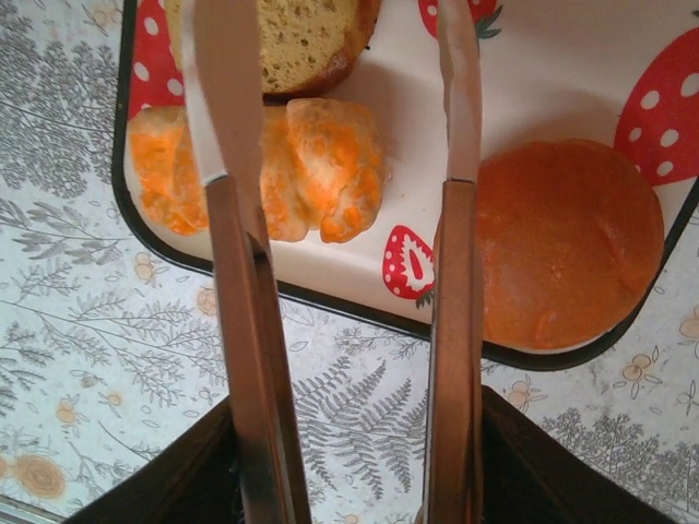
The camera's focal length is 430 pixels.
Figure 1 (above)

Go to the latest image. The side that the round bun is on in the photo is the right.
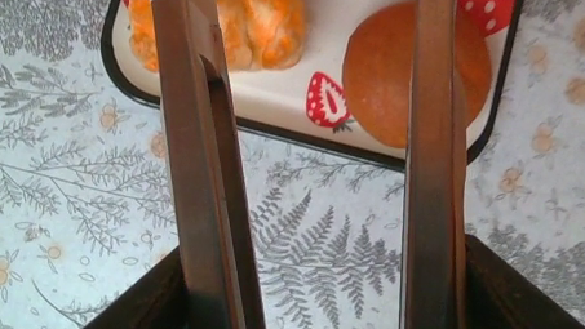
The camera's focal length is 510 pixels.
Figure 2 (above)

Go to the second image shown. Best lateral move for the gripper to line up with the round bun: right.
